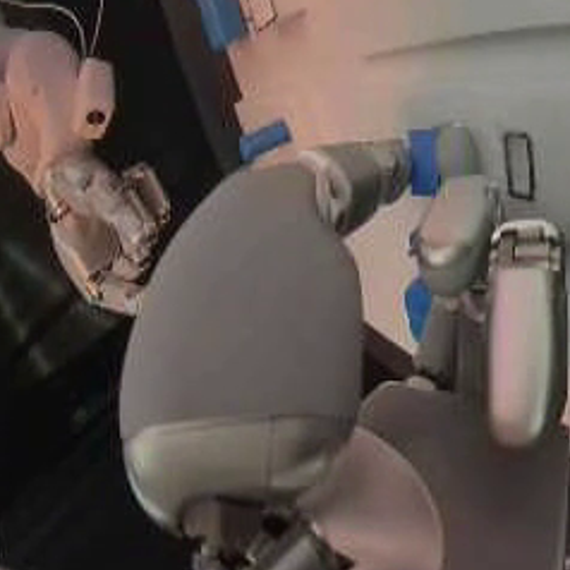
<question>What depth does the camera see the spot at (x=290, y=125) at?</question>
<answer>257 mm.</answer>
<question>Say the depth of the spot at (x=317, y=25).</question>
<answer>163 mm.</answer>
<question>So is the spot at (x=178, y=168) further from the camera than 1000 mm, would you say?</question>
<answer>No.</answer>
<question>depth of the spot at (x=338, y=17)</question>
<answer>143 mm.</answer>
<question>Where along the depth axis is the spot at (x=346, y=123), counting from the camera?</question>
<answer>185 mm.</answer>
